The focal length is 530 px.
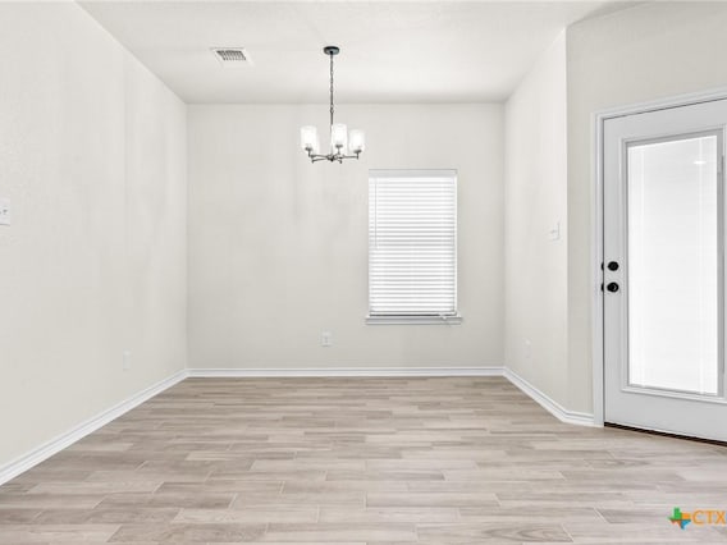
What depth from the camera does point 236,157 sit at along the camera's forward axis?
546 centimetres

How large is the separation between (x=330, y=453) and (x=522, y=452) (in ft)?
3.70

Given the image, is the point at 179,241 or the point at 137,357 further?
the point at 179,241

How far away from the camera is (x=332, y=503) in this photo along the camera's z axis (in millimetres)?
2417

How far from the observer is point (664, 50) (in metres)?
3.38

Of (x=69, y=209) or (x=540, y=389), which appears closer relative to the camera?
(x=69, y=209)

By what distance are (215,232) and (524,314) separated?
3175 millimetres

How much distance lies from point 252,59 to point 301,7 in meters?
0.97

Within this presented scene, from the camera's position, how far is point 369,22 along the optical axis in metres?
3.69

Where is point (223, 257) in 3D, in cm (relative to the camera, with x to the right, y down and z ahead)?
(-145, -15, 546)

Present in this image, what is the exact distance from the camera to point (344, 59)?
4318 millimetres

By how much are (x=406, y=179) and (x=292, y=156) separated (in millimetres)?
1201

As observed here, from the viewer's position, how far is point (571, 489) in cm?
254

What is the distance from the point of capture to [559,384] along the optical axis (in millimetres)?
3859

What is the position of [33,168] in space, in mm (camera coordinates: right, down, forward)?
(-1836, -581, 2948)

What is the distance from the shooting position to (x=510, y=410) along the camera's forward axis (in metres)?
4.05

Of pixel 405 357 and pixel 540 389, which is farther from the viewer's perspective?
pixel 405 357

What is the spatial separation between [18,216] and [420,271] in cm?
361

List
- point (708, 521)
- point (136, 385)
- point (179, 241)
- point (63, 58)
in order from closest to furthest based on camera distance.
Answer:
point (708, 521) < point (63, 58) < point (136, 385) < point (179, 241)

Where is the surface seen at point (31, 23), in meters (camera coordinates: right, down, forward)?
(-1.84, -1.38, 2.93)

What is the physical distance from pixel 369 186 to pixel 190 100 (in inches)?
78.6

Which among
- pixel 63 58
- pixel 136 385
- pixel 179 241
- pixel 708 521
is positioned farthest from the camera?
pixel 179 241

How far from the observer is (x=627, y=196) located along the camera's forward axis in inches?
138
